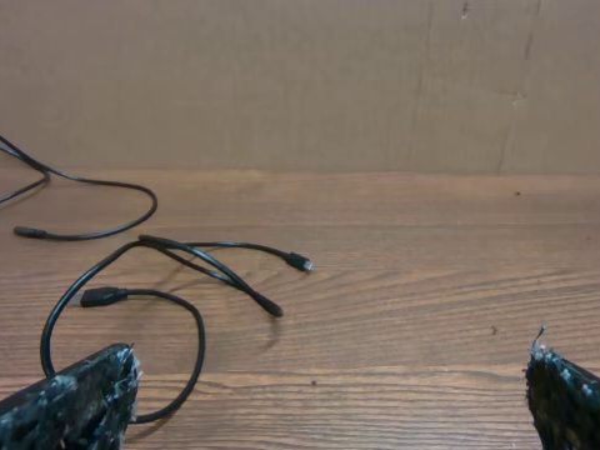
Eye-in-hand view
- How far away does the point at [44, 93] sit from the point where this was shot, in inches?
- About 22.9 in
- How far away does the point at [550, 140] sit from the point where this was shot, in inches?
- About 23.2 in
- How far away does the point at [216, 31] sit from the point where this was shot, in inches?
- About 21.2 in
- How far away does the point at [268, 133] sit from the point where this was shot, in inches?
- About 23.6 in
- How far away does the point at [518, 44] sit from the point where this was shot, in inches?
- About 20.8 in
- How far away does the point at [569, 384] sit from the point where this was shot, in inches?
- About 3.0 in
